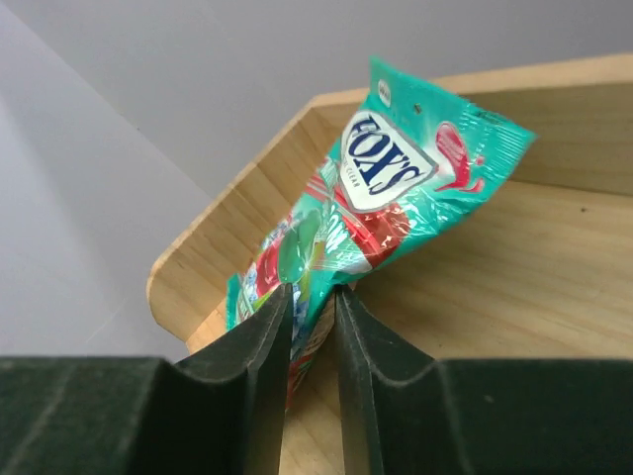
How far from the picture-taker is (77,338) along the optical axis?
68.4 centimetres

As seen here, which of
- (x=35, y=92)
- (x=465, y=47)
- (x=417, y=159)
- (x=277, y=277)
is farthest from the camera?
(x=35, y=92)

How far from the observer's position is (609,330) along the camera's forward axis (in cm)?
12.0

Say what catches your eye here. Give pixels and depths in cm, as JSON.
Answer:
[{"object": "shelf board", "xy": [514, 267], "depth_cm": 15.3}, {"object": "bag", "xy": [388, 193], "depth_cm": 12.9}]

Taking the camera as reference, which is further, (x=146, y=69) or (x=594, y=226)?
(x=146, y=69)

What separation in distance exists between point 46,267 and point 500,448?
78.1cm

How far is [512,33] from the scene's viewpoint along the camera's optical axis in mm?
281

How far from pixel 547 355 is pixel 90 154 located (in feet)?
2.501

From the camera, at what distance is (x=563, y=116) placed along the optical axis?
13.7cm

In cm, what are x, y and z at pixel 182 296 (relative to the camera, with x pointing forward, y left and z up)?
(26.6, 9.2, -3.7)

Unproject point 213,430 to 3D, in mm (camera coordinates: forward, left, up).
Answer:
(44, 12, -21)

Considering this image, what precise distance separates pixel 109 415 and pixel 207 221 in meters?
0.240

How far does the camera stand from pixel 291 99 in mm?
464

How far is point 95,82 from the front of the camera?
2.192 feet

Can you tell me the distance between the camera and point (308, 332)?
0.129 meters

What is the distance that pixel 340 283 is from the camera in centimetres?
12.5

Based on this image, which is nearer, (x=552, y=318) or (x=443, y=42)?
(x=552, y=318)

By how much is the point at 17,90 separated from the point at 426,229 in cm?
75.6
